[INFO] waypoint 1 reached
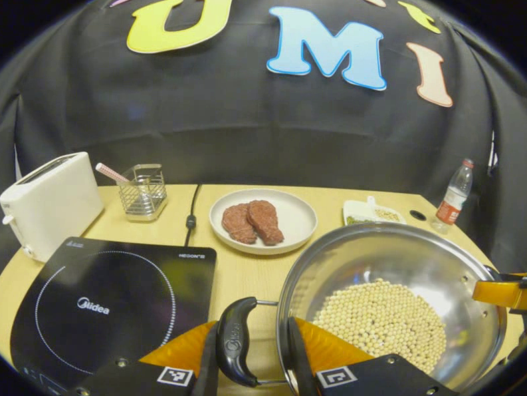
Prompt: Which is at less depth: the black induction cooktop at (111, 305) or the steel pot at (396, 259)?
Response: That would be the black induction cooktop.

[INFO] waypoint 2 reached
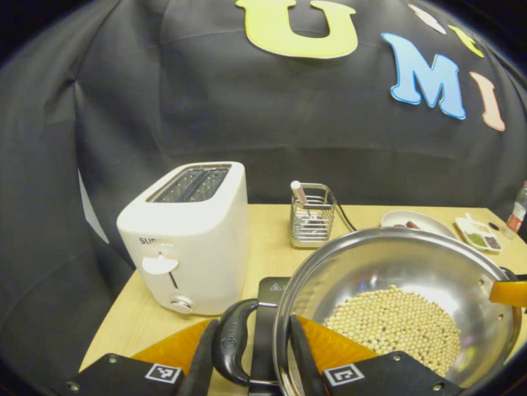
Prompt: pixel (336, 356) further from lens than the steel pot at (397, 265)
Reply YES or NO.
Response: NO

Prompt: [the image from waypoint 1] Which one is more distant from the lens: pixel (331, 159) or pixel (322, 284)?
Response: Pixel (331, 159) is the farther one.

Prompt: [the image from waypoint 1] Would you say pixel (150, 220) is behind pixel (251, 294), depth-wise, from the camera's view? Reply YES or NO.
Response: YES

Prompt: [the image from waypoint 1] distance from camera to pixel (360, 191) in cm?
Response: Its depth is about 65.8 centimeters.

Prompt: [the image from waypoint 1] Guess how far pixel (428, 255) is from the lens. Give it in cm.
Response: 22.9 centimeters from the camera.

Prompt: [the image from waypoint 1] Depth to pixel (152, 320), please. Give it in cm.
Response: Maybe 17.0 centimeters.

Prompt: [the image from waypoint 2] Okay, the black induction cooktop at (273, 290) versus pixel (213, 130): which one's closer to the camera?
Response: It's the black induction cooktop at (273, 290).

